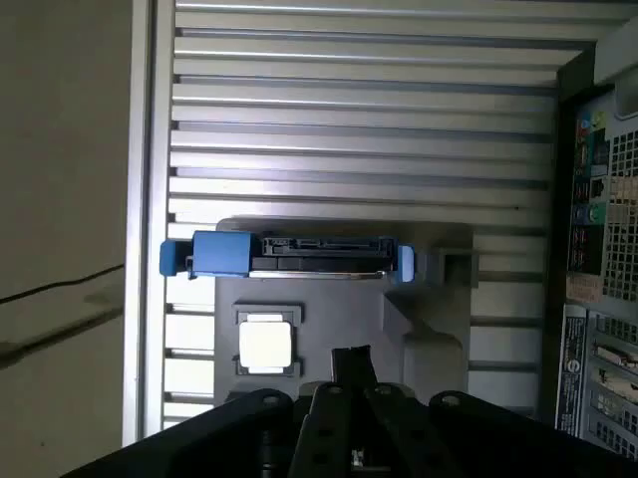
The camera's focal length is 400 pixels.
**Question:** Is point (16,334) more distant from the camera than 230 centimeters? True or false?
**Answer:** False

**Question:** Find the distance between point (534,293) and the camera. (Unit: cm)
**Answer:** 33.6 centimeters

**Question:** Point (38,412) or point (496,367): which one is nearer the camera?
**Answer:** Point (496,367)

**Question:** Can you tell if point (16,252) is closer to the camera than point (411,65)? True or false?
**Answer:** False

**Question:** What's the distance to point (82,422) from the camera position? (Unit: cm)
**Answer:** 116.1 centimeters

